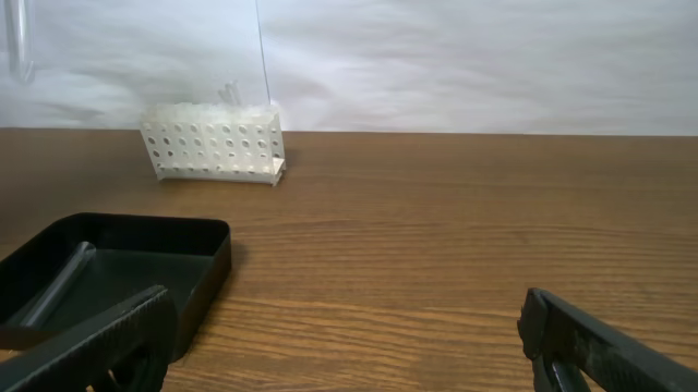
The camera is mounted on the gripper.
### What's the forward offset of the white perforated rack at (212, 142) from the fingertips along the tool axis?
36.5 centimeters

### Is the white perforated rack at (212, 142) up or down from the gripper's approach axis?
down

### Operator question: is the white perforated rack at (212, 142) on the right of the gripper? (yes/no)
no

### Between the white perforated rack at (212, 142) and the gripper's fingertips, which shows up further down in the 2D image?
the gripper's fingertips

